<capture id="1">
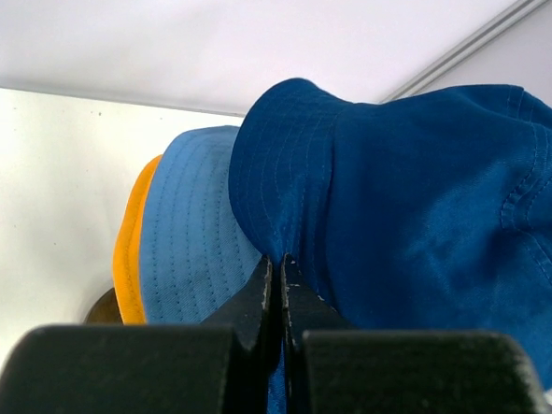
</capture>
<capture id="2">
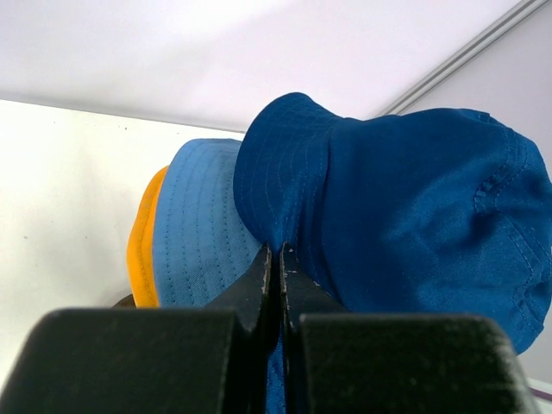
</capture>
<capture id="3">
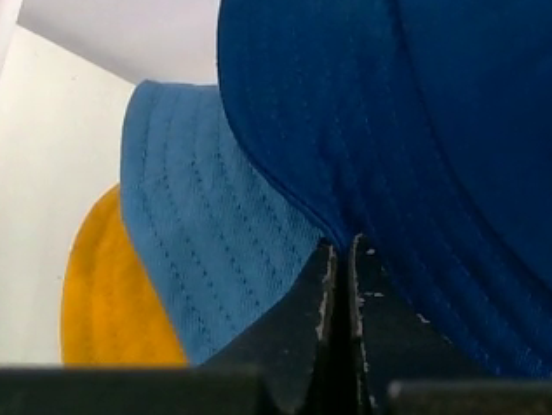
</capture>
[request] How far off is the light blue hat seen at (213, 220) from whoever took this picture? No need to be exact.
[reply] Estimated at 171 millimeters.
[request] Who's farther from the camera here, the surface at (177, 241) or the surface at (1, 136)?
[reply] My answer is the surface at (1, 136).
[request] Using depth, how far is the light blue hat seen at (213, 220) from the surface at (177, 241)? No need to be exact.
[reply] It comes to 10 millimeters.
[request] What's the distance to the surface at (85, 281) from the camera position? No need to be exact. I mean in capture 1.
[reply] Around 486 millimeters.
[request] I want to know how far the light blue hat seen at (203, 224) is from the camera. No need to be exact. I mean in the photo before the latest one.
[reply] The camera is 165 millimeters from the light blue hat seen at (203, 224).
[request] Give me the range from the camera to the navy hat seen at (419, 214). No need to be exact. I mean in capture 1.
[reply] It's roughly 152 millimeters from the lens.
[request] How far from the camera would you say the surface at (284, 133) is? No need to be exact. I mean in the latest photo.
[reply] Looks like 157 millimeters.
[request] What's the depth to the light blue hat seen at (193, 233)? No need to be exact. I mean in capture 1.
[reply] 163 millimeters or so.
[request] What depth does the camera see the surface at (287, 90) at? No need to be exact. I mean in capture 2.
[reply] I'd estimate 728 millimeters.
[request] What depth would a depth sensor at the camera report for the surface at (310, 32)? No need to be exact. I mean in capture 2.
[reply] Roughly 597 millimeters.
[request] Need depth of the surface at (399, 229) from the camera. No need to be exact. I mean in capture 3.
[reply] Its depth is about 145 millimeters.
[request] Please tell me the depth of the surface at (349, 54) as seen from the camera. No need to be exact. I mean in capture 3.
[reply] Estimated at 161 millimeters.
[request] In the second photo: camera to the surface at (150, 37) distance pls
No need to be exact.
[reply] 503 millimeters, roughly.
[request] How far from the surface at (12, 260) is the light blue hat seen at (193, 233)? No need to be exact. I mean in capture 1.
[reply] I get 406 millimeters.
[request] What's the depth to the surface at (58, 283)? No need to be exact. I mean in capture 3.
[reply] It's roughly 532 millimeters from the lens.
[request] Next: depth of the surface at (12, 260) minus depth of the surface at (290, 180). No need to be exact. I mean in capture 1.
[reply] About 282 millimeters further away.
